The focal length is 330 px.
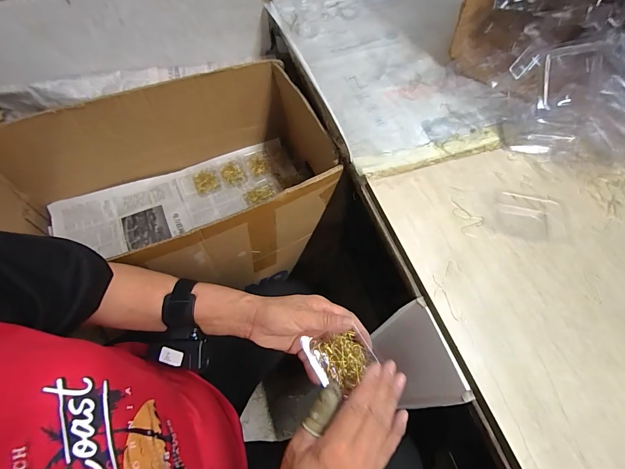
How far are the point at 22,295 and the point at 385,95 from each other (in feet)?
1.867

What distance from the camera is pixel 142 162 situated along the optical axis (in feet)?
2.460

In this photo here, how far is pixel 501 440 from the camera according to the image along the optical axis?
33.2cm

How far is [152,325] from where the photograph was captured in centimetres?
39.4

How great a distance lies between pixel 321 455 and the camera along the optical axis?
0.895 feet

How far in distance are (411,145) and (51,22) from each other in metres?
0.718

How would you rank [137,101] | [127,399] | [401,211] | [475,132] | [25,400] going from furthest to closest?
1. [137,101]
2. [475,132]
3. [401,211]
4. [127,399]
5. [25,400]

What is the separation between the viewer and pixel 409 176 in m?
0.502

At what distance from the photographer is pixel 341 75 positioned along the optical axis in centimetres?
61.8

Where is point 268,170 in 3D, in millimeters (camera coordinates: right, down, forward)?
(-110, -157, 811)

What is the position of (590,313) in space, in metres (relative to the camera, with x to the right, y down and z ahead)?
(0.324, 0.091, 0.391)

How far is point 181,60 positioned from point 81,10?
19.2 cm

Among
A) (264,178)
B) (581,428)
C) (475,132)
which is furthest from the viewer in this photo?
(264,178)

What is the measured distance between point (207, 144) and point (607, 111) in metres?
0.753

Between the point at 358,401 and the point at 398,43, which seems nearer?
the point at 358,401

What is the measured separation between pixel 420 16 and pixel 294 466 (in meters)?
0.839

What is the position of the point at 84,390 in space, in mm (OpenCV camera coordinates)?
(-169, 115, 243)

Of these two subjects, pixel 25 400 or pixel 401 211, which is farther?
pixel 401 211

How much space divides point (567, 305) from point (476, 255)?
11.2 centimetres

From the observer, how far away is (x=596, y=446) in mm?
327

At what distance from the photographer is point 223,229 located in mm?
488

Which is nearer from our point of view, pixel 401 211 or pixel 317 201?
pixel 401 211

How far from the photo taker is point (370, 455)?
286 millimetres
